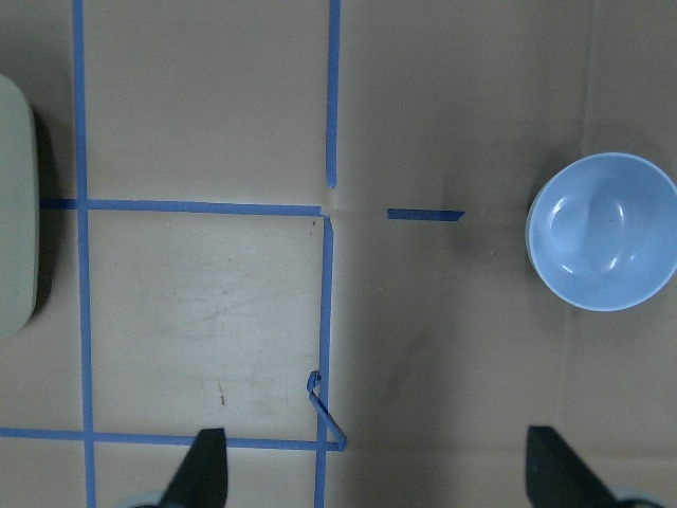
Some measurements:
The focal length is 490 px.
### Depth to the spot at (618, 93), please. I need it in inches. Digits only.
17.9

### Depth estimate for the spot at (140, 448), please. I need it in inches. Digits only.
19.7

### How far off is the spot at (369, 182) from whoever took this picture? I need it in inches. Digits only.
18.4

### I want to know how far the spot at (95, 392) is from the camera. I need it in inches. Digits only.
19.5

